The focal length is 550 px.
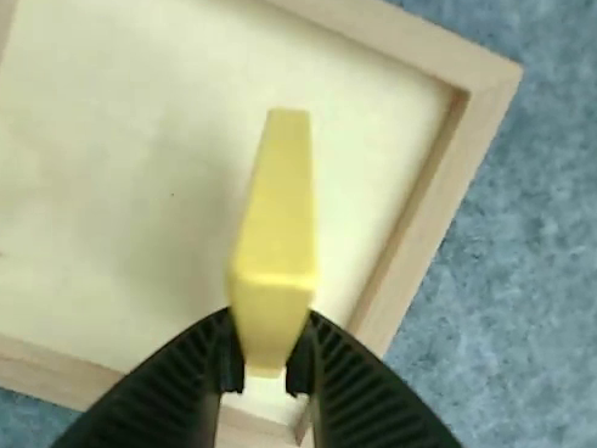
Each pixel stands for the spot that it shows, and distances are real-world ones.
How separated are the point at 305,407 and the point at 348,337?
54 millimetres

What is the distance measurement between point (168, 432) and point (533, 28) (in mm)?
125

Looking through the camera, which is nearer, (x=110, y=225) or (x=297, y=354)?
(x=297, y=354)

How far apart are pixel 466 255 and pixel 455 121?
3.9 centimetres

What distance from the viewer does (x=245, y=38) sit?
0.427 feet

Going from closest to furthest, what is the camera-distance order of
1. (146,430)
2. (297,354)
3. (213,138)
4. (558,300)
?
(146,430), (297,354), (213,138), (558,300)

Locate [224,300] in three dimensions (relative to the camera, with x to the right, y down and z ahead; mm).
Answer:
(-20, 20, 147)

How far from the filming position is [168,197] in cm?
13.9

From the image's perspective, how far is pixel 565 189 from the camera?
15.0 centimetres

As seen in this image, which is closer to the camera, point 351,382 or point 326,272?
point 351,382

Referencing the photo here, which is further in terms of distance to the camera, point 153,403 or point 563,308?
point 563,308

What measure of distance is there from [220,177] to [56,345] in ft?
0.208

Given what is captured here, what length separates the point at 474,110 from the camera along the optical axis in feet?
0.441

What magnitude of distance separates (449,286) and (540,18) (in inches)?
2.90

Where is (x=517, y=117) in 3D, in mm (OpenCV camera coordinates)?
(57, -28, 143)

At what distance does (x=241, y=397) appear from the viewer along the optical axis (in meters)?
0.156

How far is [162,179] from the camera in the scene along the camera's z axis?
5.42 inches

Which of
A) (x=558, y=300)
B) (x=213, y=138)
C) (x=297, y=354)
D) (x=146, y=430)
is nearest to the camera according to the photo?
(x=146, y=430)

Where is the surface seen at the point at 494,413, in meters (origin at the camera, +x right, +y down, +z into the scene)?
(0.060, 0.058, 0.168)

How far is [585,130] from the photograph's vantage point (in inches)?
5.75

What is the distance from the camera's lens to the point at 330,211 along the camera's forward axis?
143 millimetres

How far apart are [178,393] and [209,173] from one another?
0.060 meters

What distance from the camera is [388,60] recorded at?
0.438 feet
